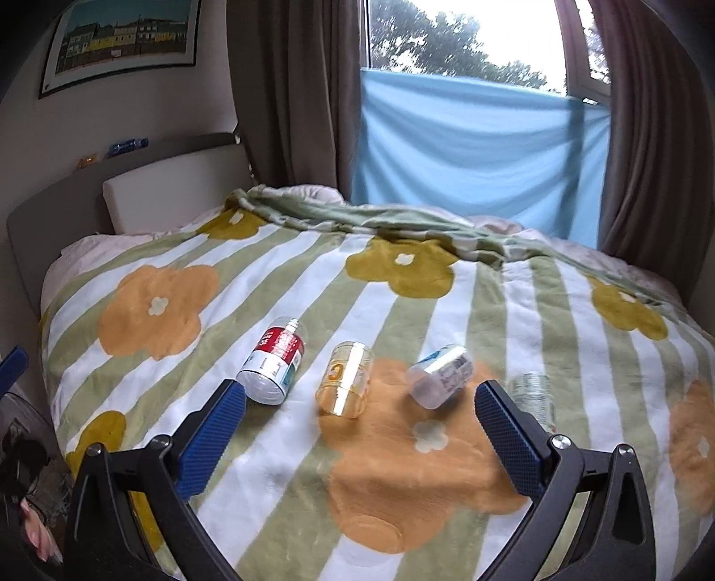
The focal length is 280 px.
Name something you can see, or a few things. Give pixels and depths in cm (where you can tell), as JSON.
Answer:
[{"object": "flowered blanket", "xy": [402, 492], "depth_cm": 23.3}, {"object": "clear ribbed cup", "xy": [534, 398]}, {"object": "red-labelled cup", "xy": [273, 364], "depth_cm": 31.8}, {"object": "amber cup", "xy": [345, 378], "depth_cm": 31.5}, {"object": "white-and-blue-labelled cup", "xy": [443, 376], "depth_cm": 30.6}]

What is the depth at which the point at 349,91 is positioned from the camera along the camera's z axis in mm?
814

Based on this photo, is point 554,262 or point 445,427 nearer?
point 445,427

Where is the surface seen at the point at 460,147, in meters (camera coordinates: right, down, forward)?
(0.403, -0.616, 0.889)

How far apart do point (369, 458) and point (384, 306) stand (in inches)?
11.07

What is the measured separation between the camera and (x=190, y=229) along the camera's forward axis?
2.341 ft

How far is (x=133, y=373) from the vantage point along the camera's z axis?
1.119 ft

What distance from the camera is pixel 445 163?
0.949 metres

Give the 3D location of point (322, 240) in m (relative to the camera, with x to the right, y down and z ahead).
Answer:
(-0.093, -0.173, 0.712)

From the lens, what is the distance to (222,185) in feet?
3.120

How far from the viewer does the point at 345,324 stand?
0.463 metres

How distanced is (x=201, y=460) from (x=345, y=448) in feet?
0.786

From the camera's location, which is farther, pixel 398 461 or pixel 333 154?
pixel 333 154

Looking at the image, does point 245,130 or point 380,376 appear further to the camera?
point 245,130

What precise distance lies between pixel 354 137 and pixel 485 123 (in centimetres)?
52.7

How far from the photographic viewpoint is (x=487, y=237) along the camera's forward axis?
2.027 feet

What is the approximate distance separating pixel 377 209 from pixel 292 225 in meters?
0.254

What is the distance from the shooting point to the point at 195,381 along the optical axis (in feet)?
1.153
